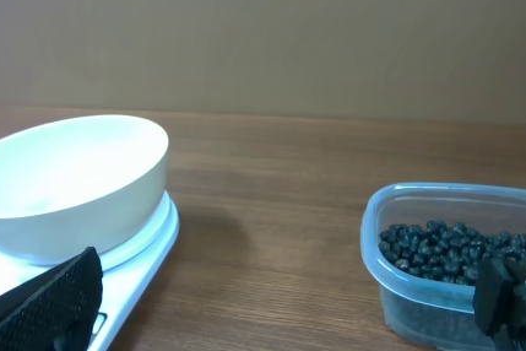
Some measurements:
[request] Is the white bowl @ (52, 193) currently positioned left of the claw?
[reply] Yes.
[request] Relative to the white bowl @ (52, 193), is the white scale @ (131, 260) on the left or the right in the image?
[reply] Right.
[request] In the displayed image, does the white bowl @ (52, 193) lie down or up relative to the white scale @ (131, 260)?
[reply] Up.
